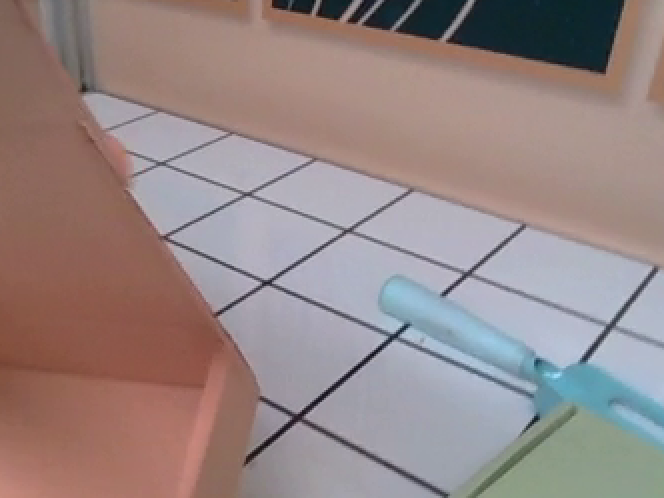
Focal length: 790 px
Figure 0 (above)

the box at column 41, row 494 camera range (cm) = 27.0
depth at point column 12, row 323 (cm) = 26.7
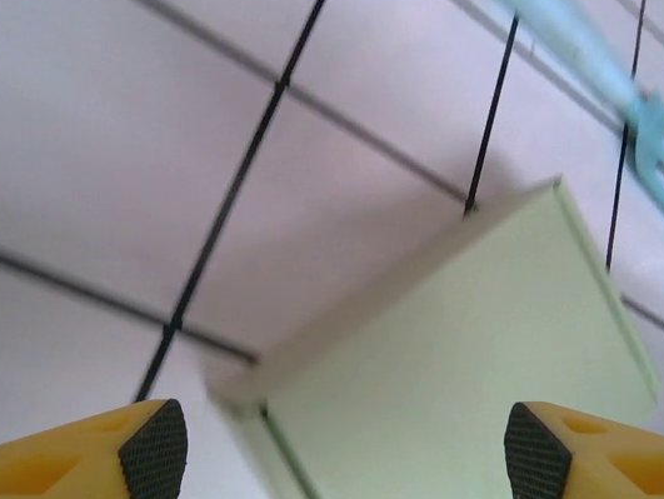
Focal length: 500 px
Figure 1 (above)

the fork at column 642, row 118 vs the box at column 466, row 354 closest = box
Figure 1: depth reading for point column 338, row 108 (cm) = 20.2
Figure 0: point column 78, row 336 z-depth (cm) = 26.6
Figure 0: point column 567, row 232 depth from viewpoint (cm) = 64.7
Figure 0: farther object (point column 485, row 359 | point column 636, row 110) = point column 636, row 110
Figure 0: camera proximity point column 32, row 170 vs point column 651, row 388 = point column 32, row 170
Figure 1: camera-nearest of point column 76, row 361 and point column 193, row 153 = point column 76, row 361
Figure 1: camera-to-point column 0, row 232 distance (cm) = 14.2
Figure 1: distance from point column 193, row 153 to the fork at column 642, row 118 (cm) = 26.2
